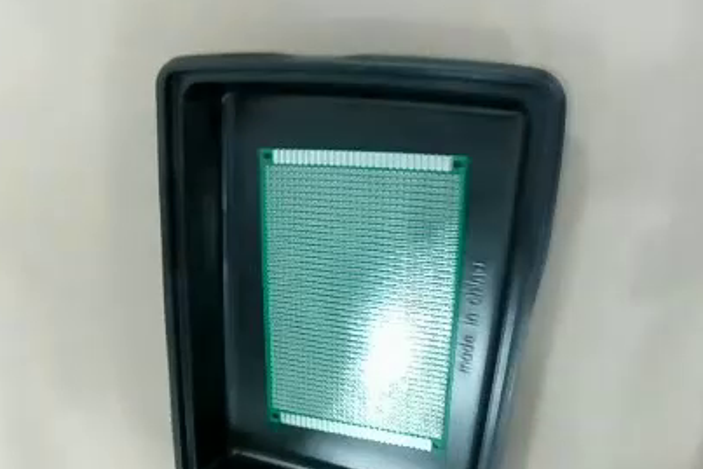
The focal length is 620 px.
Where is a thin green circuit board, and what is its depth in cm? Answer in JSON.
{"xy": [361, 227], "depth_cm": 23.2}
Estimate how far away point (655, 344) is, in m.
0.206
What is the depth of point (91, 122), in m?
0.262
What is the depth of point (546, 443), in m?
0.236
